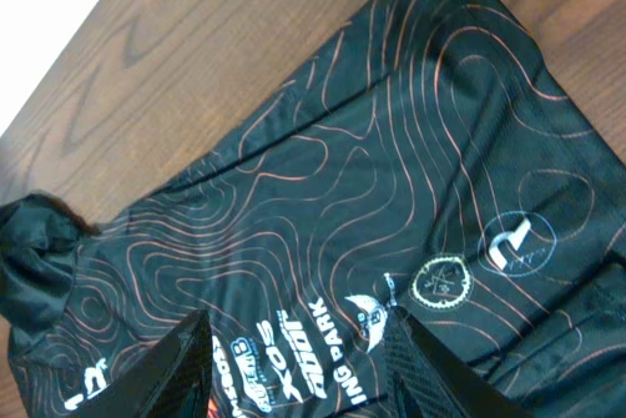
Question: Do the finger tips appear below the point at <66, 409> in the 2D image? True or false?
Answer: false

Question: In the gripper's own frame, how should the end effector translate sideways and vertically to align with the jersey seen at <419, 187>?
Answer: right by 8.5cm, down by 4.3cm

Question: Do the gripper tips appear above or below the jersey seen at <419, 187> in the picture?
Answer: below

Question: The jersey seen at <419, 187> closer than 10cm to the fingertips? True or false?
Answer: false

